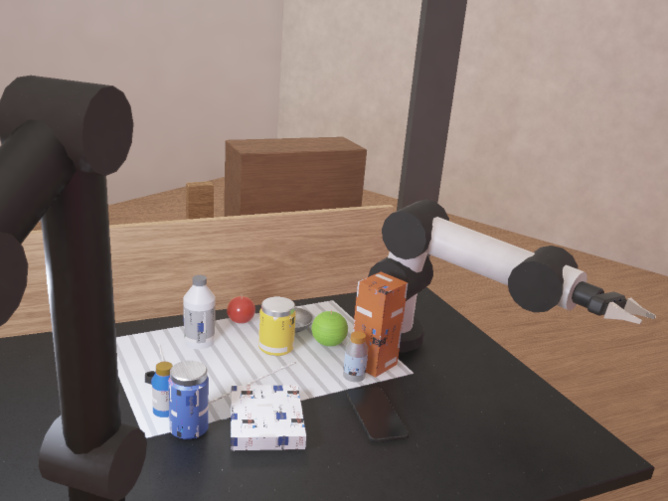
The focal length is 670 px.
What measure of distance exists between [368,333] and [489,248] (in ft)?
0.98

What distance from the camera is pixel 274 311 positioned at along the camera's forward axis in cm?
139.2

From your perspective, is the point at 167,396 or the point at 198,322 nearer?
the point at 167,396

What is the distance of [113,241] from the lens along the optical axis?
1.66 m

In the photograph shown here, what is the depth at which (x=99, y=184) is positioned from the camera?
0.71 meters

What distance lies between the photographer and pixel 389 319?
1.36 m

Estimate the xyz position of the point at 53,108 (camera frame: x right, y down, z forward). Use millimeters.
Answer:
(-275, -139, 645)

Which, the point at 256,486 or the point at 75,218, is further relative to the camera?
the point at 256,486

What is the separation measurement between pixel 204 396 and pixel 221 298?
0.73m

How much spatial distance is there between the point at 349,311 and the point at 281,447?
0.56 metres

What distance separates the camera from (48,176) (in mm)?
637

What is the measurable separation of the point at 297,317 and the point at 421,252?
1.195 ft

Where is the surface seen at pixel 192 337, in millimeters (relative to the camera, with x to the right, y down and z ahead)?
(-305, 187, 1424)

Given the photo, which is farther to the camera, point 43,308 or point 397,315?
point 43,308

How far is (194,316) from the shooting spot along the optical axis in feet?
4.61

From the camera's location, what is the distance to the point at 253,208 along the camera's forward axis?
263.4 cm

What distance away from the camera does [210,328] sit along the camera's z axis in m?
1.43
